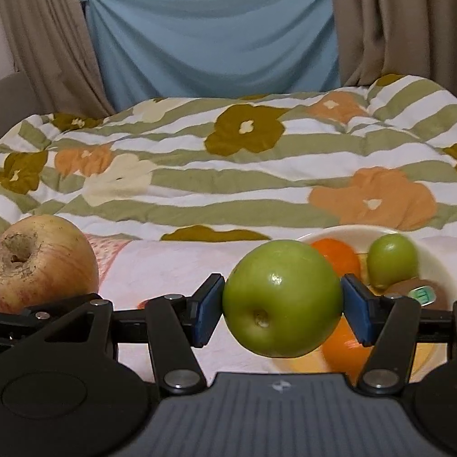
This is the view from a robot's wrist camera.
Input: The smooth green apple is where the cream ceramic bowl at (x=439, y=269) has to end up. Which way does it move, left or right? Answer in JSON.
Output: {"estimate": "left"}
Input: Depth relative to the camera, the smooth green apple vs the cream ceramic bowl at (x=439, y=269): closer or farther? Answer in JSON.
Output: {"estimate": "closer"}
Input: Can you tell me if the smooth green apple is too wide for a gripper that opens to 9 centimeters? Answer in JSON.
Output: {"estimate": false}
